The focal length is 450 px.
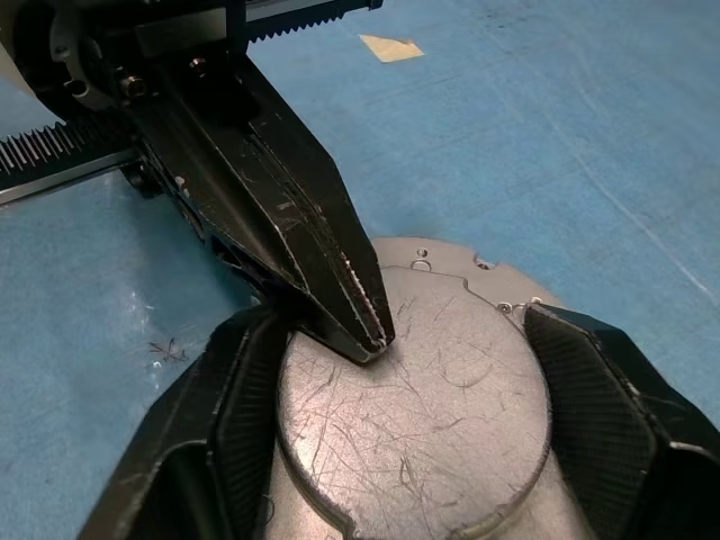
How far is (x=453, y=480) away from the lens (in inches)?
2.90

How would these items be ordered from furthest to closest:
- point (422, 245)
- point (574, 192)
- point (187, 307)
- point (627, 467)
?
1. point (574, 192)
2. point (187, 307)
3. point (422, 245)
4. point (627, 467)

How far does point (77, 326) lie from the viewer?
0.14 metres

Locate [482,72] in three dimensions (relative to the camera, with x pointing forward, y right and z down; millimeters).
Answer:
(238, 69, -108)

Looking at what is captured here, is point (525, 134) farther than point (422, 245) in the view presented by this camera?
Yes

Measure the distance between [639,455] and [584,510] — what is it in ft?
0.06

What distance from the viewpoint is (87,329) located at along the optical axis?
142 mm

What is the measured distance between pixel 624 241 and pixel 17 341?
0.22 m

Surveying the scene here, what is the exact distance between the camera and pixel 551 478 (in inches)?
3.10

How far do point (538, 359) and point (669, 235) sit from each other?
13.4cm

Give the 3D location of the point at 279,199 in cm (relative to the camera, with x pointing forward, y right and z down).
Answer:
(8.5, -1.4, -1.4)

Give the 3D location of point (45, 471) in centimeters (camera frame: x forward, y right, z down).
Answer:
(11.9, -8.3, 5.4)

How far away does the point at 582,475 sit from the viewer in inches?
2.96

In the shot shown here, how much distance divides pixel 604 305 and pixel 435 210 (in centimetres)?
7.1

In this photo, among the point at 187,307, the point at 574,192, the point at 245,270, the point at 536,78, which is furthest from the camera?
the point at 536,78

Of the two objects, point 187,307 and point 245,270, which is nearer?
point 245,270

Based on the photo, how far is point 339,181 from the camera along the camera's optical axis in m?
0.09

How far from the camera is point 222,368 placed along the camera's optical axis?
7.2 centimetres

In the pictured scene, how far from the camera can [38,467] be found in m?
0.12

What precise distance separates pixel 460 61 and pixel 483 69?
0.043ft

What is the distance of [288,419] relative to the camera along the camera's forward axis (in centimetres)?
7.9

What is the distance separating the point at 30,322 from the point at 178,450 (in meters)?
0.12

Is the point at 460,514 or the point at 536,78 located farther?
the point at 536,78
